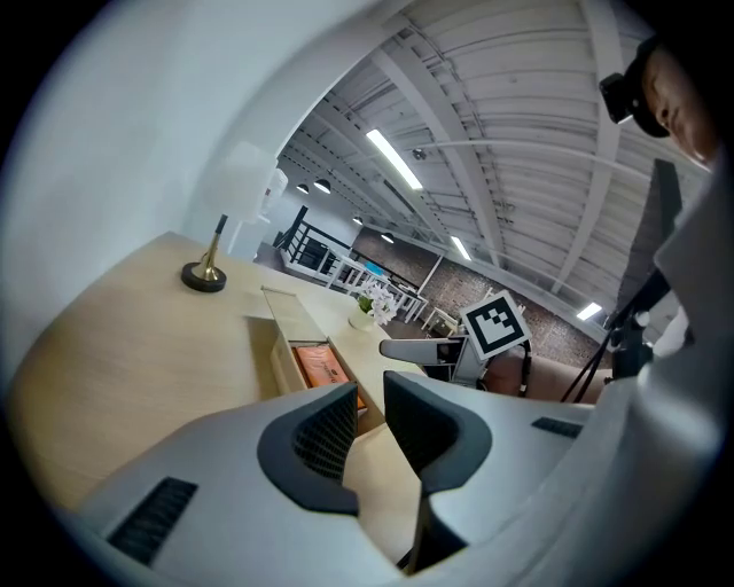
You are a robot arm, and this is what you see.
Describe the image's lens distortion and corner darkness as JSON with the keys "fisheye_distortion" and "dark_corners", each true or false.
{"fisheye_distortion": true, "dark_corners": true}
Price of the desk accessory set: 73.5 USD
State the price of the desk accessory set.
The desk accessory set costs 73.5 USD.
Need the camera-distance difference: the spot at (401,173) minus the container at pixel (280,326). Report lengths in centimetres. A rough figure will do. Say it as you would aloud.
one hundred seventy-seven centimetres
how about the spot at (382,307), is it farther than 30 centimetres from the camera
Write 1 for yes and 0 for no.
1
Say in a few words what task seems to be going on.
Handling an orange packet in a box
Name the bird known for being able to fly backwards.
The hummingbird
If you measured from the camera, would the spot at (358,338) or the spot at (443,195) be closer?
the spot at (358,338)
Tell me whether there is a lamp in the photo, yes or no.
Yes, there is.
